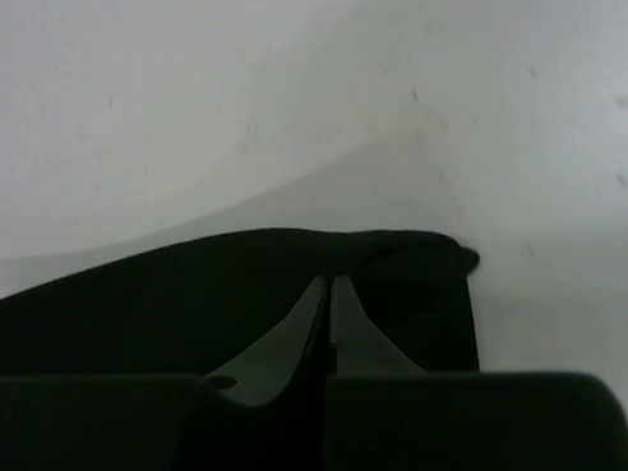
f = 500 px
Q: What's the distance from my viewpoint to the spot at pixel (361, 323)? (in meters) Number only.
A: 0.105
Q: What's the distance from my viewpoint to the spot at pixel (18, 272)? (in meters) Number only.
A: 0.460
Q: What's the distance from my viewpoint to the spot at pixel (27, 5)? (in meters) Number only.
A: 0.416
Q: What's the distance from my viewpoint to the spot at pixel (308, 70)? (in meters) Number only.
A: 0.259
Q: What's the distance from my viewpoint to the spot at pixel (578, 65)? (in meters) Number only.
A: 0.185
